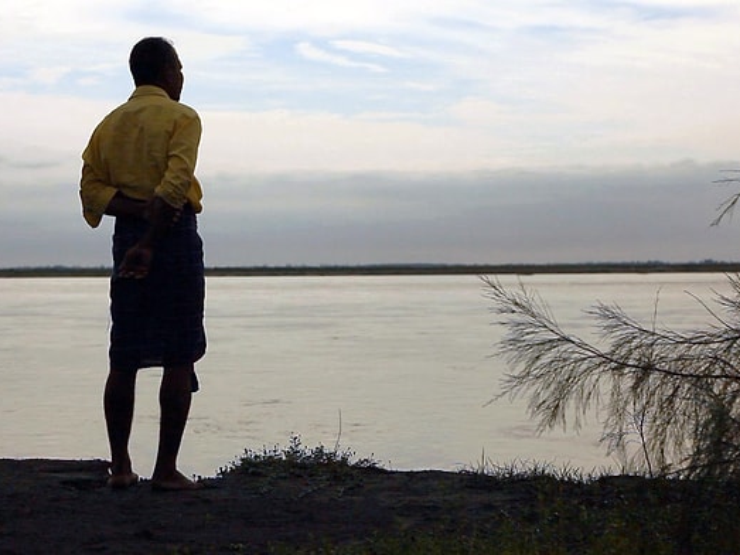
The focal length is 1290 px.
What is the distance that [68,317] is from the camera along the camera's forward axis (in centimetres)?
3435

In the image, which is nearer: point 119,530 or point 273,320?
point 119,530

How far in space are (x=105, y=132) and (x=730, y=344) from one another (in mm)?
2868

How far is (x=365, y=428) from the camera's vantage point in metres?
11.5

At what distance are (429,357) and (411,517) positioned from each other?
1354 centimetres

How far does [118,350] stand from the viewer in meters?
5.81

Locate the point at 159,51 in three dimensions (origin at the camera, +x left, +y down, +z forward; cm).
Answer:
(98, -105, 597)

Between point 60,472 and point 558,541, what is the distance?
284 cm

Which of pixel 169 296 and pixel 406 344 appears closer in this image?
pixel 169 296

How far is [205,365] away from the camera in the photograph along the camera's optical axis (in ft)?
58.9

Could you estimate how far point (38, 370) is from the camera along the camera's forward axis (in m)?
17.4

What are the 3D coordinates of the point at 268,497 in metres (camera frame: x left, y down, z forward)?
(0.47, 1.01, 5.93)

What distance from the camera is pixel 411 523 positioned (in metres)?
5.33

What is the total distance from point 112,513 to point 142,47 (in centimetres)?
214

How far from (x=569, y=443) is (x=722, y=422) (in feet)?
20.2

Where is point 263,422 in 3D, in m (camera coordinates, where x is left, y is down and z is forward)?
(0.98, 1.34, 11.96)

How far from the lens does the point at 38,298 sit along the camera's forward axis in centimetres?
5678

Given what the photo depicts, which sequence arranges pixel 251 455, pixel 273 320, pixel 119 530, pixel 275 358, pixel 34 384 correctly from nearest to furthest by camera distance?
pixel 119 530 < pixel 251 455 < pixel 34 384 < pixel 275 358 < pixel 273 320

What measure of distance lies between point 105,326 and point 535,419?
737 inches

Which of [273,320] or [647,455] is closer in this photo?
[647,455]

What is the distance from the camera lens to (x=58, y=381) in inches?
625

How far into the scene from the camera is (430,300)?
4763 centimetres

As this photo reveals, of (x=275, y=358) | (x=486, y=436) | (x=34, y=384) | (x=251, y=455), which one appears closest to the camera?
(x=251, y=455)
